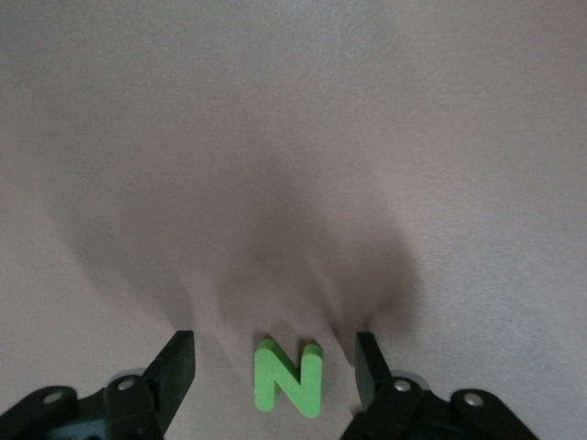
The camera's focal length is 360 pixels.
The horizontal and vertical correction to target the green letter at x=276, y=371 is 2 mm to the right and 2 mm down.
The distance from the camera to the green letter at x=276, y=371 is 156 mm.
